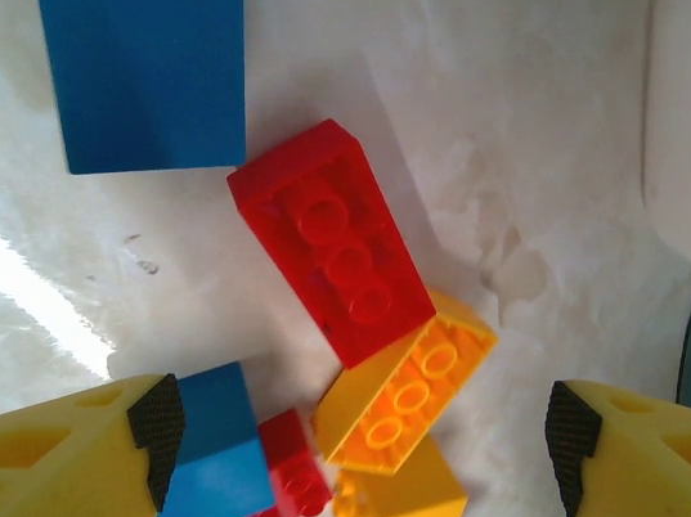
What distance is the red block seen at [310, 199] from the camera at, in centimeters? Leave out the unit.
12.0
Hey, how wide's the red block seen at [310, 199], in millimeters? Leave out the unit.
31
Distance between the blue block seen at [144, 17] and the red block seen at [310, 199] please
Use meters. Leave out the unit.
0.053
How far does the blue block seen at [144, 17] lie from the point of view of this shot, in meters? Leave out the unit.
0.083
